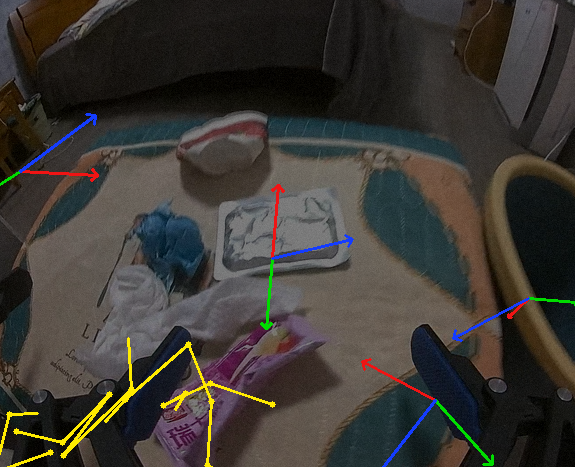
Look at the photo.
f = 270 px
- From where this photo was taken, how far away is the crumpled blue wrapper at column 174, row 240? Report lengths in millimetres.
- 173 mm
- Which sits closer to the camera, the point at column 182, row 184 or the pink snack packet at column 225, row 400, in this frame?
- the pink snack packet at column 225, row 400
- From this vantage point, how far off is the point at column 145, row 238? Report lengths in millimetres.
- 187 mm
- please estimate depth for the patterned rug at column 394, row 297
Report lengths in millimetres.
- 161 mm
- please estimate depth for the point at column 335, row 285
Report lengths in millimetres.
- 174 mm
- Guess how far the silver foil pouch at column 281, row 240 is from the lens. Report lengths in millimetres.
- 190 mm
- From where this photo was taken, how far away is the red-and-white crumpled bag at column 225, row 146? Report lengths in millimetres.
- 215 mm
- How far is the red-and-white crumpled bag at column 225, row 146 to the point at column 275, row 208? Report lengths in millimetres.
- 69 mm
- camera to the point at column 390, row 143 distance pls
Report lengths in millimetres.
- 243 mm
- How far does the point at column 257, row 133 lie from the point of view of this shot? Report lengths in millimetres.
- 238 mm
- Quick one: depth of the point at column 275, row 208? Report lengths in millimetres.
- 208 mm
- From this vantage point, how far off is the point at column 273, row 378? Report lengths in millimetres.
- 143 mm
